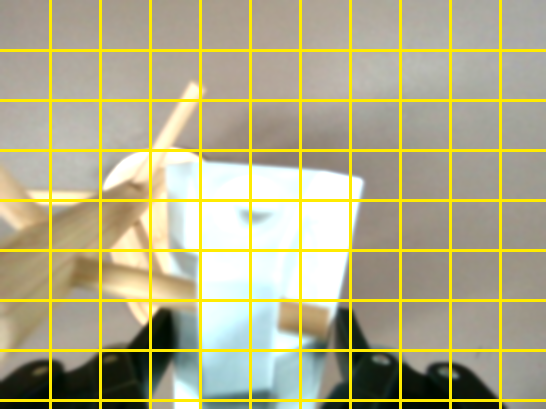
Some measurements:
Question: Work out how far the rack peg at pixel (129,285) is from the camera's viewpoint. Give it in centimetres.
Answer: Close to 9.8 cm.

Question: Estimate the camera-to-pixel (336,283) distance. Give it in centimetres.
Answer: About 13.8 cm from the camera.

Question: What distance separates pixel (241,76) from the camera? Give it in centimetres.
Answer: Roughly 34.1 cm.

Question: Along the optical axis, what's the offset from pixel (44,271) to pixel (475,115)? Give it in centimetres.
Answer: Pixel (475,115) is farther by 31.5 cm.

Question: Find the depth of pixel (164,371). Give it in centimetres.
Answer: The depth is 13.9 cm.

